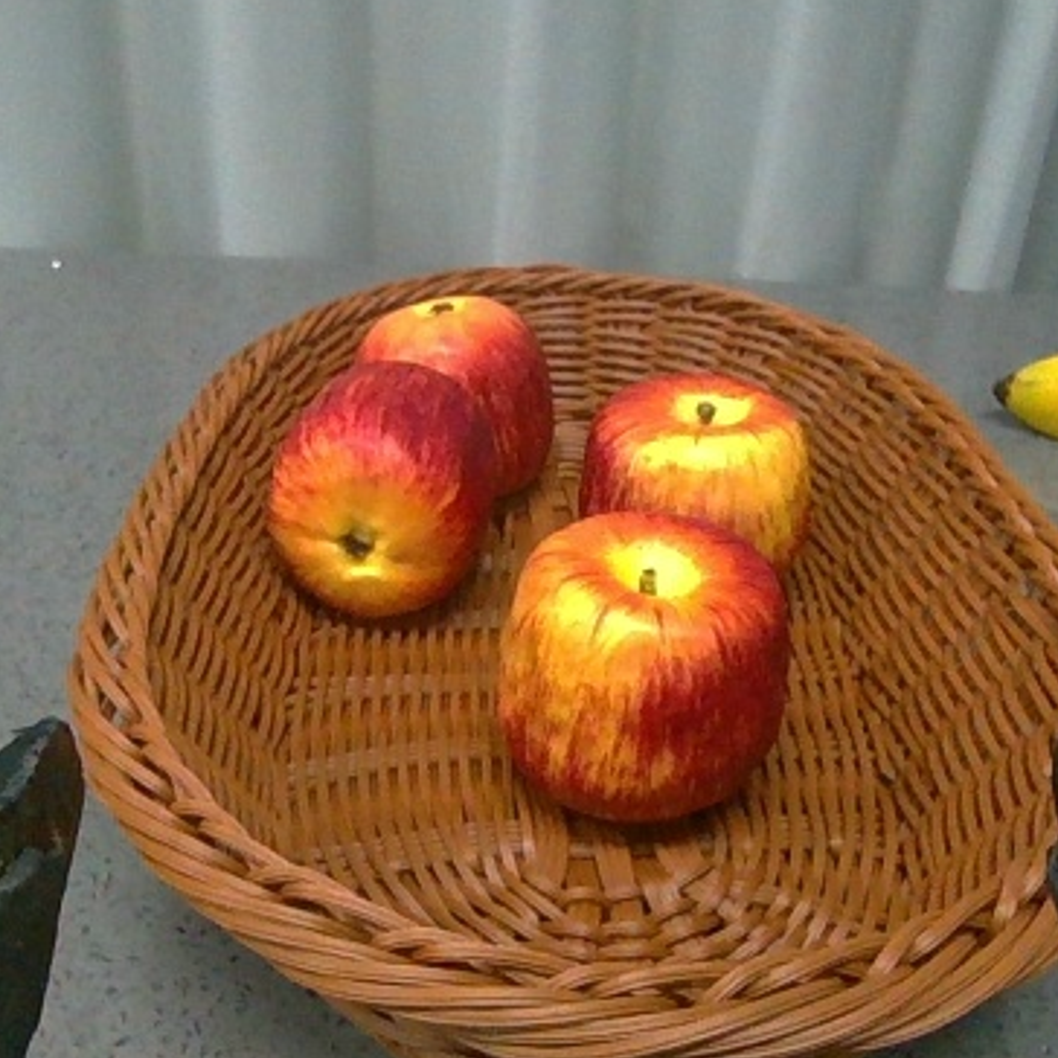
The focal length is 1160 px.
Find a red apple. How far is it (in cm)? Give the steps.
Location: (475, 338)
Edge pixels: (408, 308), (551, 444)
Size in pixels = sqrt((551 - 408)^2 + (444 - 308)^2) = 197 px
True size ≈ 6.8 cm
Distance from the camera = focal length * true size / size in pixels = 1160 * 6.8 / 197 = 40.0 cm
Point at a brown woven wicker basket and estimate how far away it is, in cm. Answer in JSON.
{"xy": [300, 760], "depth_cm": 29.7}
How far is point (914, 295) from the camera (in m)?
0.653
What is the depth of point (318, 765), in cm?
29.5
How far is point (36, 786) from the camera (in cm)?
9.0
